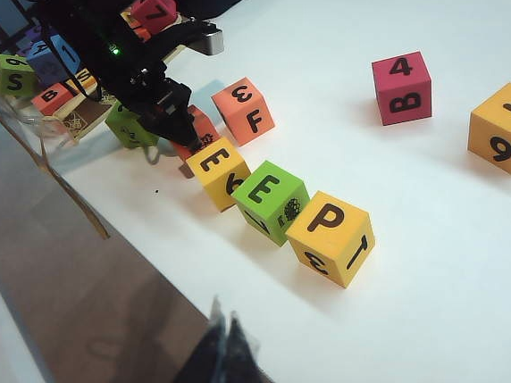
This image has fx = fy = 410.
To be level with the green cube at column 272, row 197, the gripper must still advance 236 millimetres.
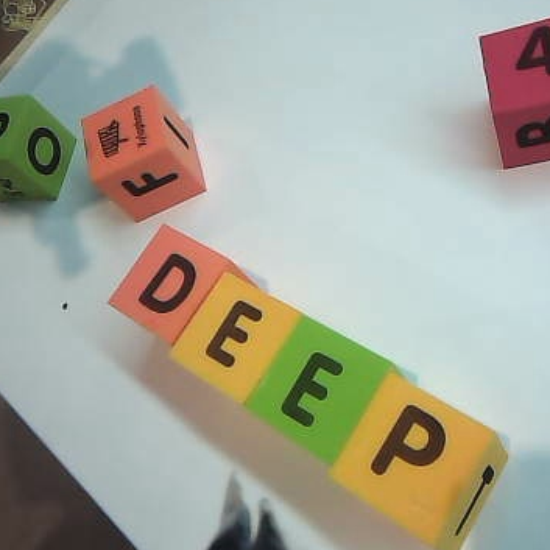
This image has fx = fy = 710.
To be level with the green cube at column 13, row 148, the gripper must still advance 349 millimetres.
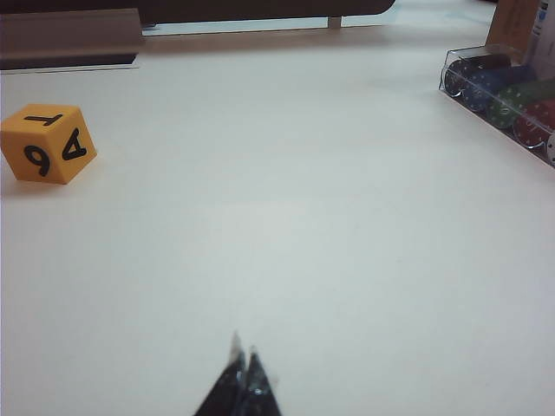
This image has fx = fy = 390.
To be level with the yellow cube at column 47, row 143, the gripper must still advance 234 millimetres.
